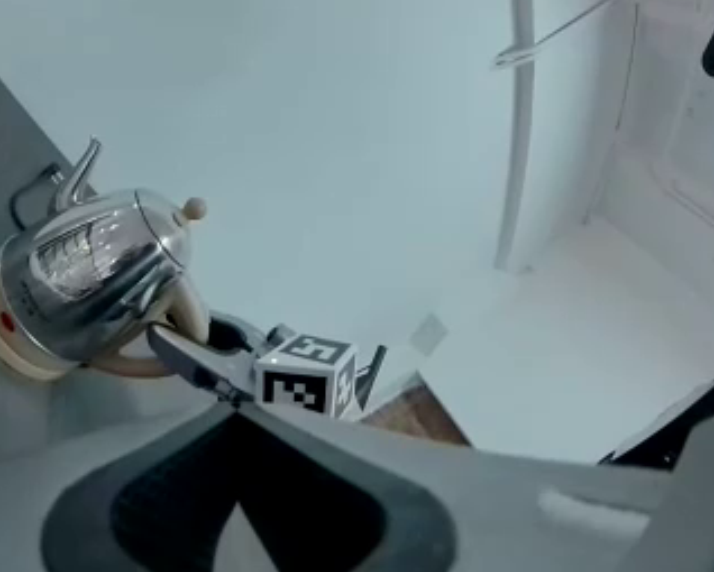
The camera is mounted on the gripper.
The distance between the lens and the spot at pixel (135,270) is 26.0 centimeters.
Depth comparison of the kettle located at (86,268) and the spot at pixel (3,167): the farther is the spot at pixel (3,167).
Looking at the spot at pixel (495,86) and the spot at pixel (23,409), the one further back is the spot at pixel (495,86).
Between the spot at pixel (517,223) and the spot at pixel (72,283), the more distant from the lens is the spot at pixel (517,223).
